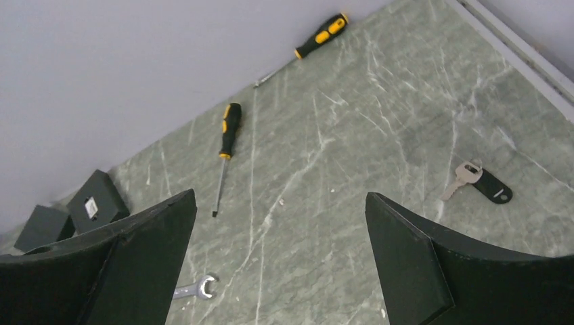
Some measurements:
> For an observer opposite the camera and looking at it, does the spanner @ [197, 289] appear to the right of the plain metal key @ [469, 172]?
yes
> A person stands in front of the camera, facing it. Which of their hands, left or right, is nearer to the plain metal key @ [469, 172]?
left
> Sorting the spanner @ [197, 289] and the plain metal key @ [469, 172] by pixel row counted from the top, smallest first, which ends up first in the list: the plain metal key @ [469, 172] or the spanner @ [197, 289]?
the plain metal key
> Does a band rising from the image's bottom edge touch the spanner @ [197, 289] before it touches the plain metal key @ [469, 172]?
yes
